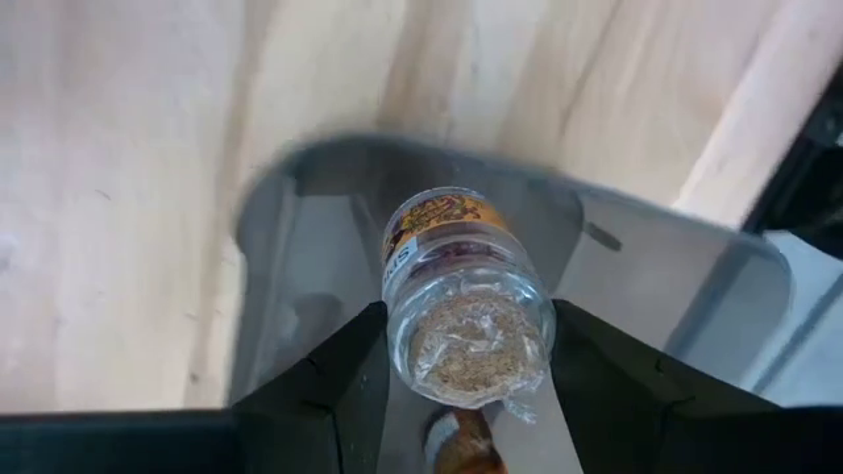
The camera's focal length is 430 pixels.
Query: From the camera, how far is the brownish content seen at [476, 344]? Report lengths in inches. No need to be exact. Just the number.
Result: 4
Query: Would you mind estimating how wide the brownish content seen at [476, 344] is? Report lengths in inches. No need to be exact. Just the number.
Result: 1
